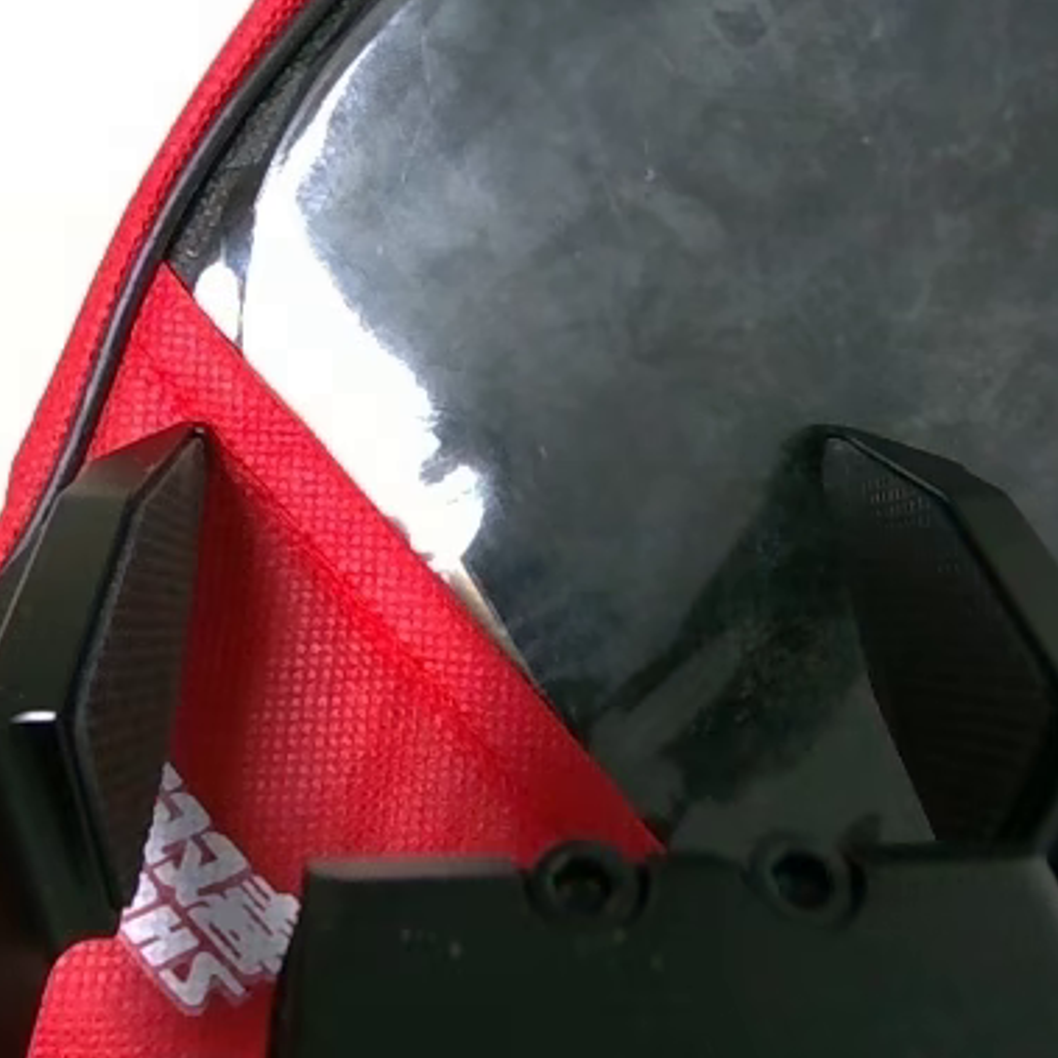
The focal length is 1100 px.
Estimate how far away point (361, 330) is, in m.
0.14
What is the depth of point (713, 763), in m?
0.14
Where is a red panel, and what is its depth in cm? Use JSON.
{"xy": [333, 704], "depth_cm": 13.3}
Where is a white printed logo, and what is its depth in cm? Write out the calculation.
Location: (210, 894)
Edge pixels: (134, 953), (242, 852)
Apparent size = sqrt((242 - 134)^2 + (953 - 852)^2) = 148 px
Actual size: about 1.8 cm
Depth = focal length * actual size / apparent size = 1100 * 1.8 / 148 = 13.4 cm
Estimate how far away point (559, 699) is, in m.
0.14
